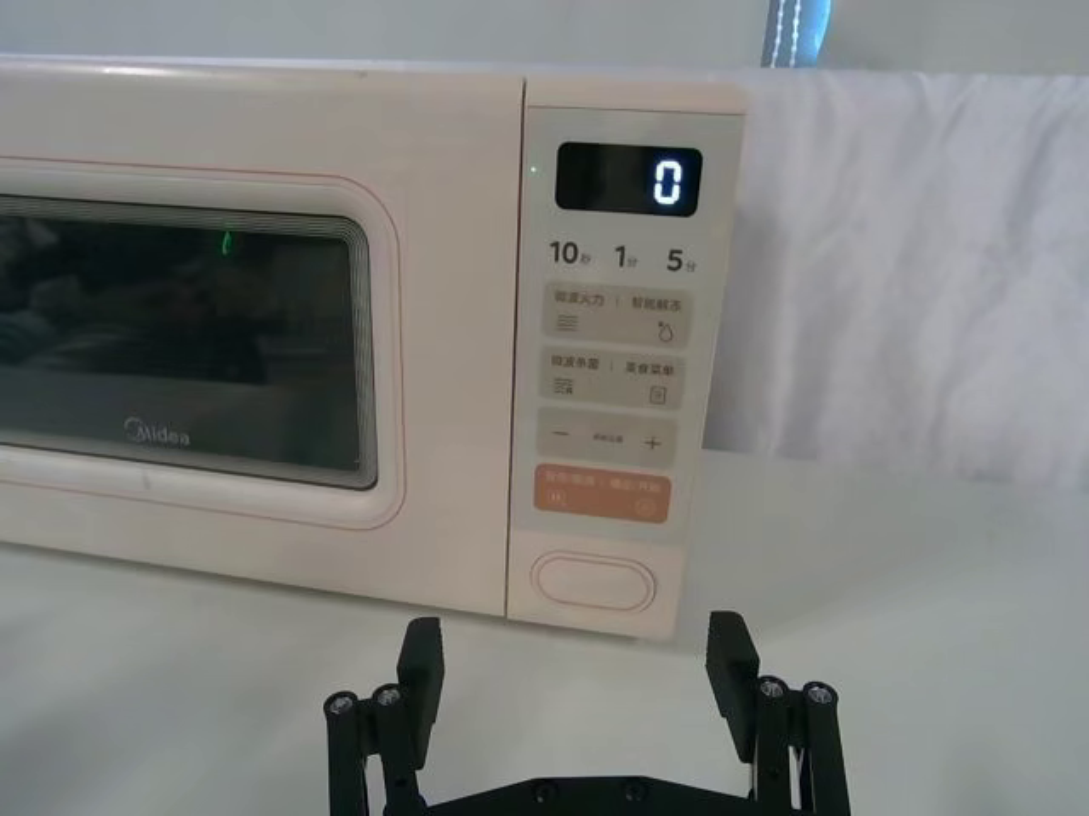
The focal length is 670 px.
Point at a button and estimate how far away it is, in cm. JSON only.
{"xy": [592, 582], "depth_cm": 30.3}
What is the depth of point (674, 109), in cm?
23.2
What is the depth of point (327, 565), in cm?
33.2
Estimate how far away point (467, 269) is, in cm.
26.5
